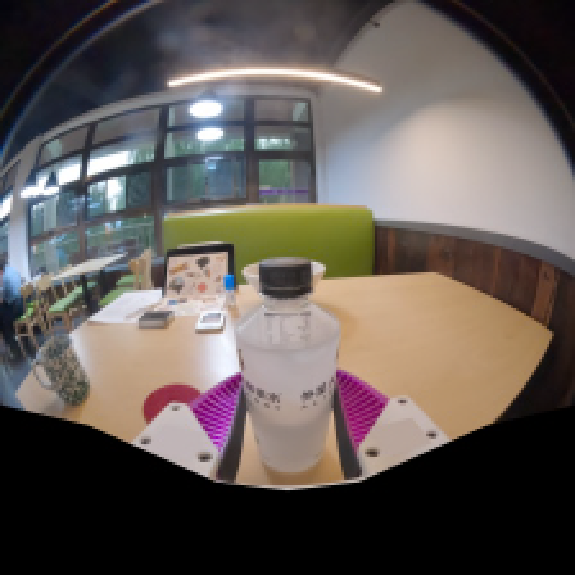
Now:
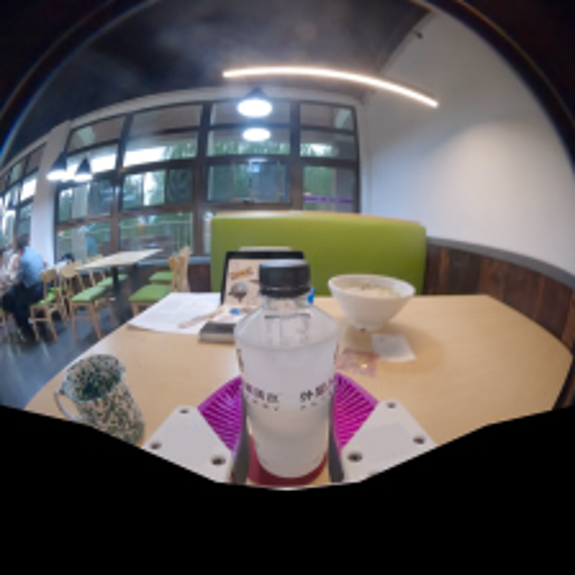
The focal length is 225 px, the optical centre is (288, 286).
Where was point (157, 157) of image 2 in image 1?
[119, 163]
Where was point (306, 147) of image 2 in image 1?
[261, 142]
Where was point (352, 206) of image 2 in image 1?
[309, 196]
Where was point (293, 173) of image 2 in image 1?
[249, 168]
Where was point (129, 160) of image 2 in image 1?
[93, 168]
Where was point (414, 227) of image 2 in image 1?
[362, 211]
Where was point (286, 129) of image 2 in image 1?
[240, 126]
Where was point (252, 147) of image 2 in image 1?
[208, 146]
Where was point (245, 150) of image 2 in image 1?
[201, 149]
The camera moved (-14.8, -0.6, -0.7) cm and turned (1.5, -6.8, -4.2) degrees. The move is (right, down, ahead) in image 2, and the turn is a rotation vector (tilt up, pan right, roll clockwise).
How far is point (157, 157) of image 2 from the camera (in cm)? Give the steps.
In image 1: (119, 163)
Lens distortion: too large to triangulate
Depth by eye: about 231.6 cm
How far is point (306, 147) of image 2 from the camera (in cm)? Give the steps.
In image 1: (261, 142)
Lens distortion: too large to triangulate
Depth by eye: about 257.8 cm
